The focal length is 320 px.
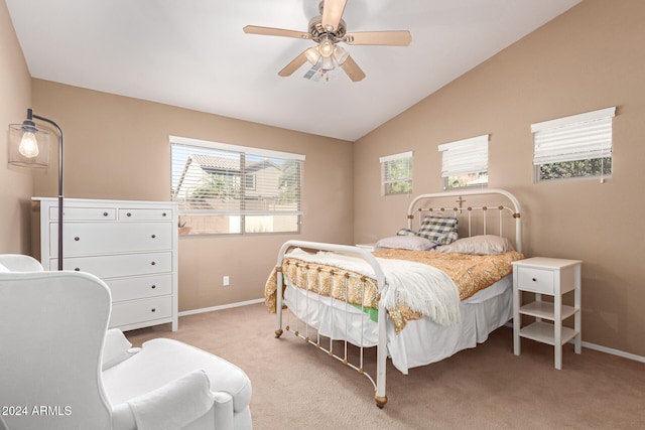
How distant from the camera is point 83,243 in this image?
9.13 feet

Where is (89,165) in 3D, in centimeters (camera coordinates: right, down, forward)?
(-234, -50, 322)

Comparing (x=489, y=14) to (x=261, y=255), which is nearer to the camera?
(x=489, y=14)

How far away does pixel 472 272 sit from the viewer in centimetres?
246

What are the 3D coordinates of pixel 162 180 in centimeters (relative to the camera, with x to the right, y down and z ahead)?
(-182, -39, 366)

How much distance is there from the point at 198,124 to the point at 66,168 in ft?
4.60

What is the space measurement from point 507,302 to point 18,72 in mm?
4467

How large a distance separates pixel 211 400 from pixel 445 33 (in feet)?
11.4

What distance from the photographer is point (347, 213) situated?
5316 millimetres

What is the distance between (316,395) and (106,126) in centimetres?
327

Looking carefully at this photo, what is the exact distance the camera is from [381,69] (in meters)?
3.54

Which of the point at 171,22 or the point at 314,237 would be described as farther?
the point at 314,237

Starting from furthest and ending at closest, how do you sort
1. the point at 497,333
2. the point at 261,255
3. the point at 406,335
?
the point at 261,255, the point at 497,333, the point at 406,335

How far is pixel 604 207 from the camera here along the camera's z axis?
2.81 metres

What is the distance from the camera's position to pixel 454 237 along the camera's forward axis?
3.54 metres

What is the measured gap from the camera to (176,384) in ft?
3.45

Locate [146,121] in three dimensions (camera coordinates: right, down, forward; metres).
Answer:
(-1.94, -1.04, 3.55)

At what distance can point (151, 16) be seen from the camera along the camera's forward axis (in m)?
2.48

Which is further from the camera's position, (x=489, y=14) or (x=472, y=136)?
(x=472, y=136)

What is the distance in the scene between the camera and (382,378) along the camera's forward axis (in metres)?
1.94

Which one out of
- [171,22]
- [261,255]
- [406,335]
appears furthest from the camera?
[261,255]

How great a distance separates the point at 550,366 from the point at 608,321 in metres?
0.79

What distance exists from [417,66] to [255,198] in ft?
8.39
